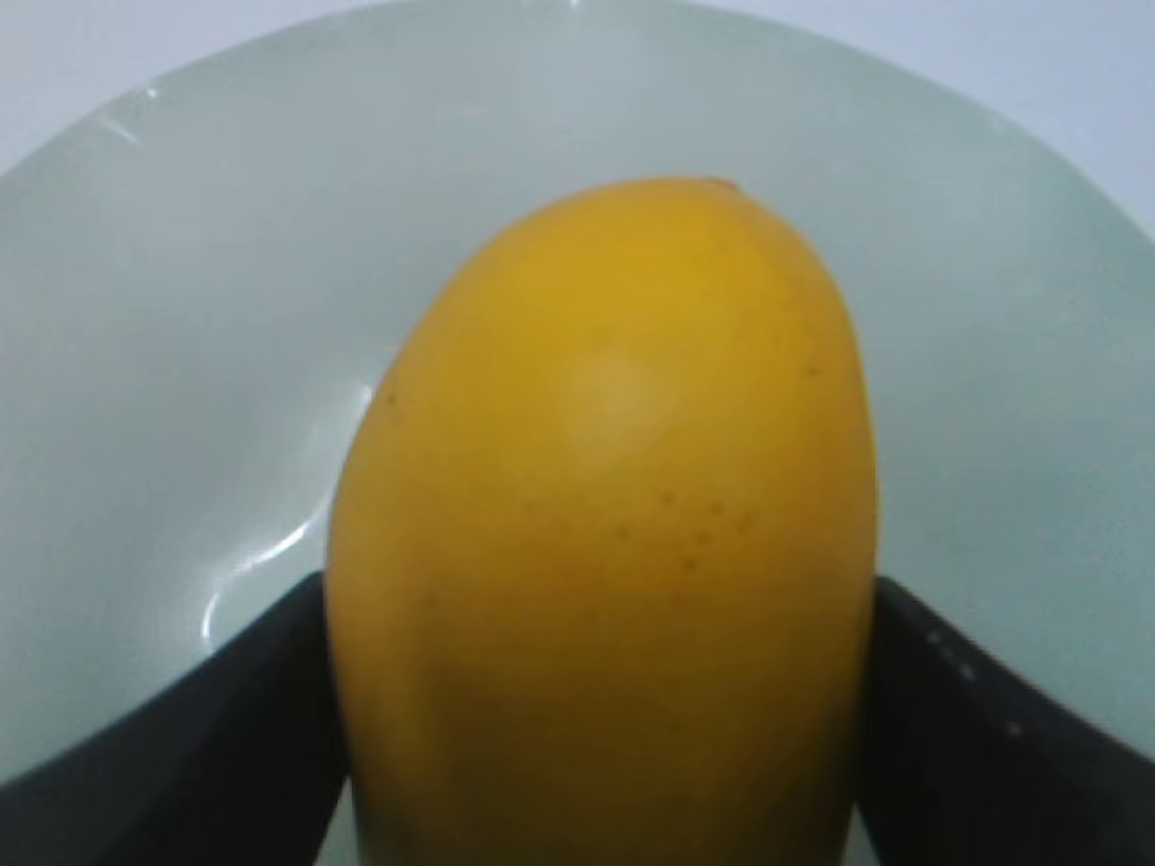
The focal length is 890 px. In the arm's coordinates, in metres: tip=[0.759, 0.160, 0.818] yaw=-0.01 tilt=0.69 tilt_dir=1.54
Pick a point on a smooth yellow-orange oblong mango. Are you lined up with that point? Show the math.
Smooth yellow-orange oblong mango: pixel (605, 524)
Going straight down, the gripper lands at: (593, 634)
Error right in the image ~ 0.000 m
Error up in the image ~ 0.007 m
Image right, in the arm's axes = (cos(yaw), sin(yaw)) = (cos(-0.01), sin(-0.01)) = (1.000, -0.010)
Image up, in the arm's axes = (-sin(yaw), cos(yaw)) = (0.010, 1.000)
Move = error right * image right + error up * image up = 0.000 * (1.000, -0.010) + 0.007 * (0.010, 1.000) = (0.000, 0.007) m
Goal = tip + move = (0.759, 0.160) + (0.000, 0.007) = (0.759, 0.167) m
Distance to move = sqrt(0.000**2 + 0.007**2) = 0.007 m
Lined up (within 0.02 m)? 0.007 < 0.02, so yes
